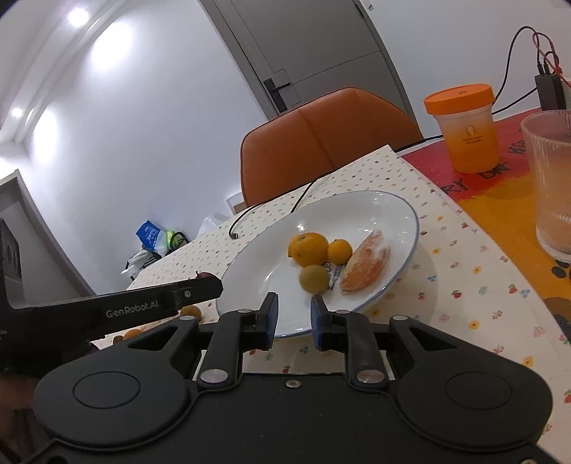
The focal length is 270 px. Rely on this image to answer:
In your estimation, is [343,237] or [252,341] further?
[343,237]

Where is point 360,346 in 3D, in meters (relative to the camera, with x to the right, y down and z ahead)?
(0.020, 0.032, 0.072)

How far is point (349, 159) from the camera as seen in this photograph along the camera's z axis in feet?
2.127

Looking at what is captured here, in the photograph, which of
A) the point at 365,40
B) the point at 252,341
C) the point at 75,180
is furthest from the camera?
the point at 75,180

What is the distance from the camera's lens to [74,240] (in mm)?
2063

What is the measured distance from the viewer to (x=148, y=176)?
5.724ft

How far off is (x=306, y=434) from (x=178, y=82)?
1896 mm

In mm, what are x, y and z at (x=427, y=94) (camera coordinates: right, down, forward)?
(708, -753, 1134)

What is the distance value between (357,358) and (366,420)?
23mm

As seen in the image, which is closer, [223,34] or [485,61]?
[485,61]

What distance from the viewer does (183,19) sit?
1201mm

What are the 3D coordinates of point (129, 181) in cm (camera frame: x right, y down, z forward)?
(-128.0, -43.1, 176.1)

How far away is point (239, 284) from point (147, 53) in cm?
191.9

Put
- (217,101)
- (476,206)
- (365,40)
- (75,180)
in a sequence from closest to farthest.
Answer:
1. (476,206)
2. (365,40)
3. (217,101)
4. (75,180)

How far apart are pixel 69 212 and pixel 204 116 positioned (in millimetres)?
1754

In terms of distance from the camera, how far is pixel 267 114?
5.000ft

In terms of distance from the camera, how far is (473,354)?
0.057 m

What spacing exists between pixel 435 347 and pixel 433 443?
0.140ft

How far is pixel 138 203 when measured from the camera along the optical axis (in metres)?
1.851

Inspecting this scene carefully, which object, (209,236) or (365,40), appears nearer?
(209,236)

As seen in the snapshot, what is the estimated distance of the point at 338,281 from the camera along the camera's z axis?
23.9 cm

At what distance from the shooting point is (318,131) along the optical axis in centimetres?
64.8

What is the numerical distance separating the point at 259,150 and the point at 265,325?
1.894 ft
